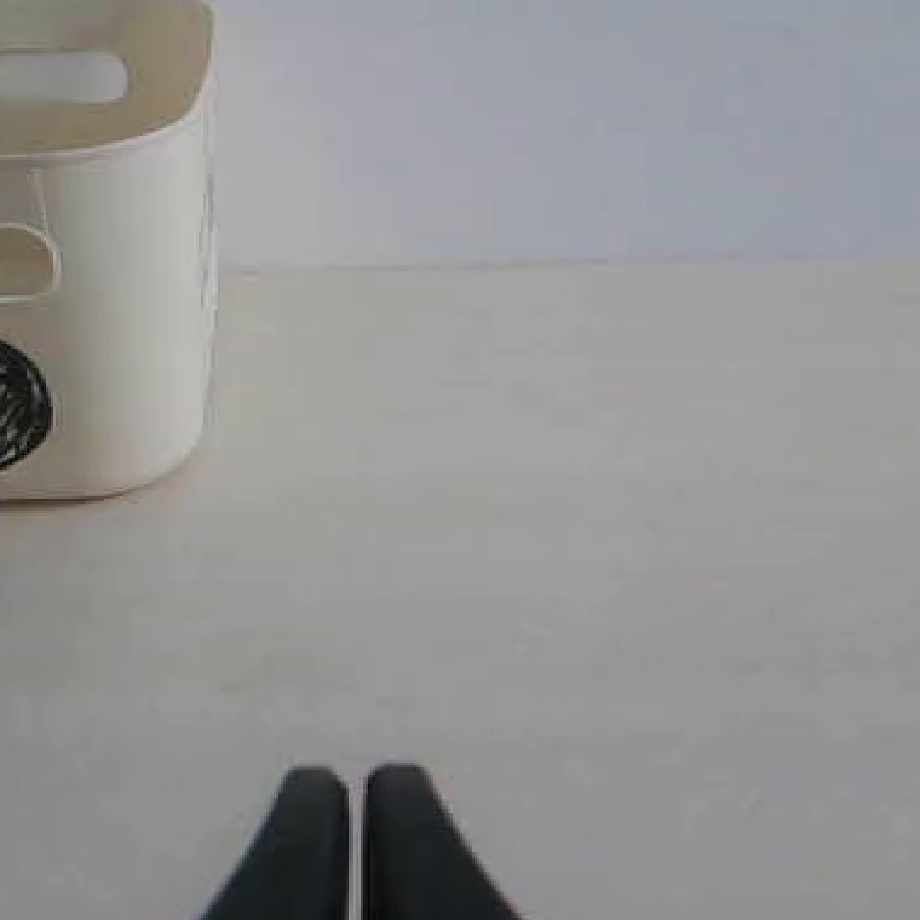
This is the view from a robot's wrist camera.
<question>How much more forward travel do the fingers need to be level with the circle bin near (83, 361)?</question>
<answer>329 mm.</answer>
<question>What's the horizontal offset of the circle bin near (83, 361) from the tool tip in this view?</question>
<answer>100 mm left.</answer>
